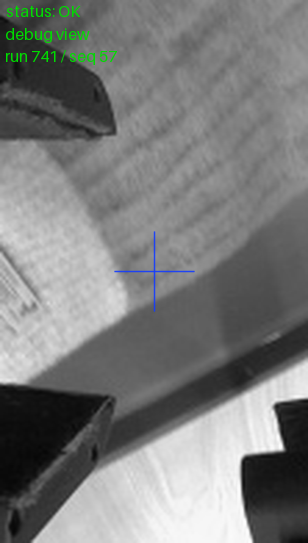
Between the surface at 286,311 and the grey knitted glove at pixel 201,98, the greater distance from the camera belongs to the surface at 286,311.
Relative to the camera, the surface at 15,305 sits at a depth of 0.162 meters.
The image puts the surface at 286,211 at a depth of 0.268 meters.
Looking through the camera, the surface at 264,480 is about 0.145 meters away.
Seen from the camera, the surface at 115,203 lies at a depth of 0.164 meters.
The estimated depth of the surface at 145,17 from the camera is 0.144 meters.
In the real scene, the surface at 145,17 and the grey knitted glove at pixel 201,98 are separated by 0.029 meters, point to point.
